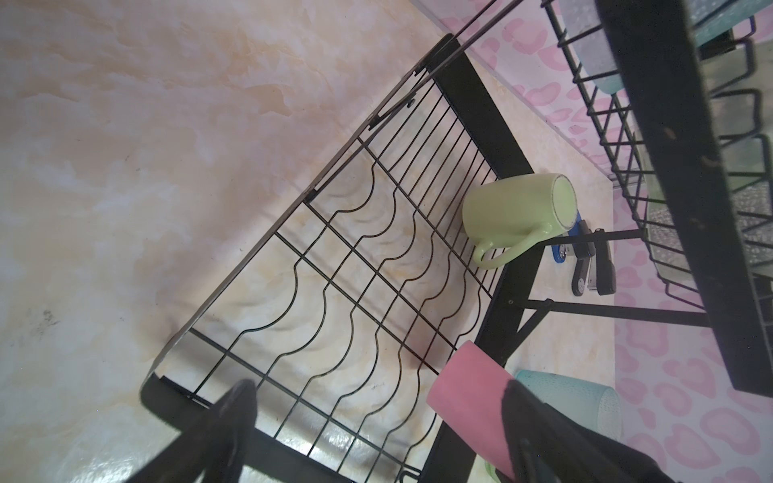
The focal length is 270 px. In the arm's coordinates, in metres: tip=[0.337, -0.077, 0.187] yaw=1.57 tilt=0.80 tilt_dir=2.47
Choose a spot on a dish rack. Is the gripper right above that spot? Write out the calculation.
Dish rack: pixel (339, 317)
Where the gripper would land: (266, 326)
Error right in the image ~ 0.069 m
Error up in the image ~ 0.002 m
Image right, in the arm's axes = (cos(yaw), sin(yaw)) = (cos(1.57), sin(1.57)) = (0.001, 1.000)
Image up, in the arm's axes = (-sin(yaw), cos(yaw)) = (-1.000, 0.001)
Move = error right * image right + error up * image up = 0.069 * (0.001, 1.000) + 0.002 * (-1.000, 0.001) = (-0.002, 0.069) m
New position = tip + move = (0.337, -0.077) + (-0.002, 0.069) = (0.335, -0.008) m
Distance to move = sqrt((-0.002)**2 + 0.069**2) = 0.069 m
Lined up (within 0.02 m)? 0.069 >= 0.02, so no
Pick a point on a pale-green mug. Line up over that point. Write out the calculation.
Pale-green mug: pixel (519, 210)
Where the gripper would land: (266, 326)
Error right in the image ~ 0.242 m
Error up in the image ~ 0.108 m
Image right, in the arm's axes = (cos(yaw), sin(yaw)) = (cos(1.57), sin(1.57)) = (0.001, 1.000)
Image up, in the arm's axes = (-sin(yaw), cos(yaw)) = (-1.000, 0.001)
Move = error right * image right + error up * image up = 0.242 * (0.001, 1.000) + 0.108 * (-1.000, 0.001) = (-0.108, 0.242) m
New position = tip + move = (0.337, -0.077) + (-0.108, 0.242) = (0.229, 0.165) m
Distance to move = sqrt((-0.108)**2 + 0.242**2) = 0.265 m
Lined up to begin with (within 0.02 m)? 0.265 >= 0.02, so no
